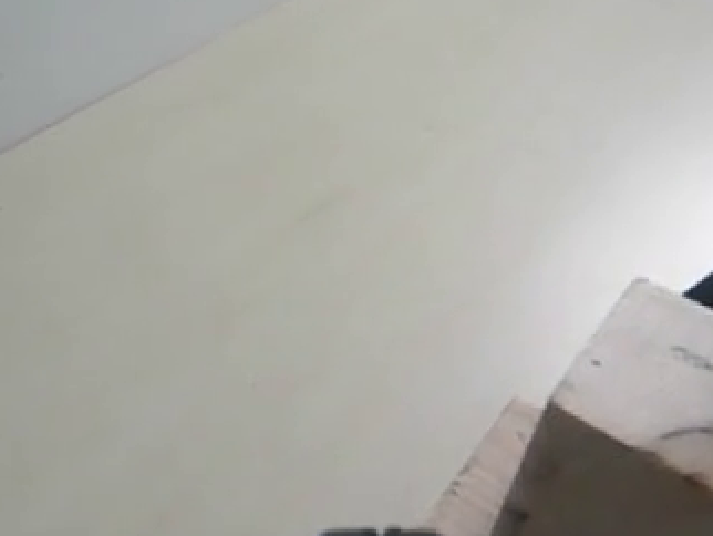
Query: farther from camera: point (71, 514) or point (251, 328)?
1: point (251, 328)
2: point (71, 514)
Result: 1
Query: I'm trying to figure out if point (85, 428) or point (226, 215) is closer to the camera. Which?
1: point (226, 215)
2: point (85, 428)
Result: 2
Query: Is point (364, 27) set back farther from the camera than point (525, 260)?
1: Yes
2: No
Result: 1
Query: How far does point (5, 16) lie from the point of view of this shot?
1: 52.3 centimetres
2: 28.5 centimetres
Result: 1
Query: How far would I have to move to get from point (226, 215) to point (525, 260) in a straight line?
1: 15.7 centimetres
2: 25.0 centimetres
Result: 1
